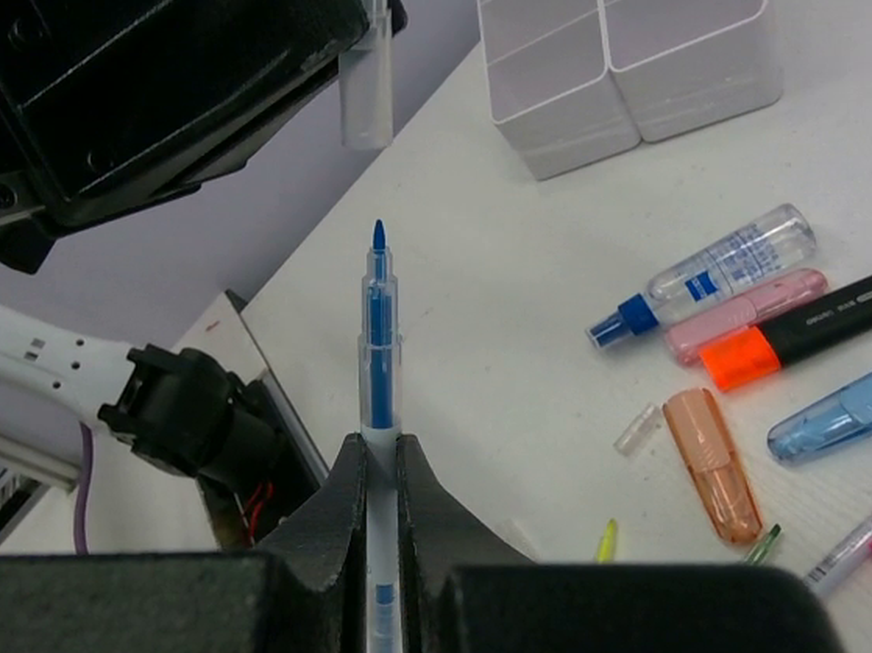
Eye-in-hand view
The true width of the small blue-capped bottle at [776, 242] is 31mm.
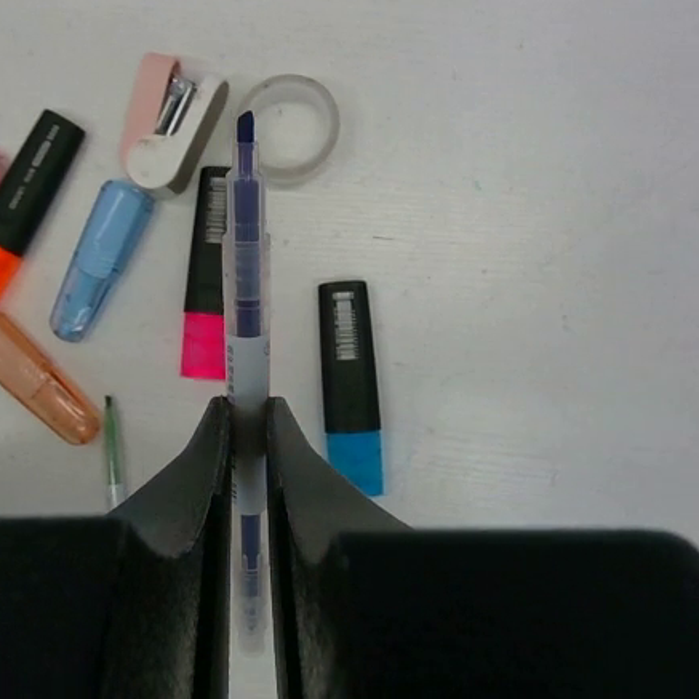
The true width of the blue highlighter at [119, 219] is 26mm.
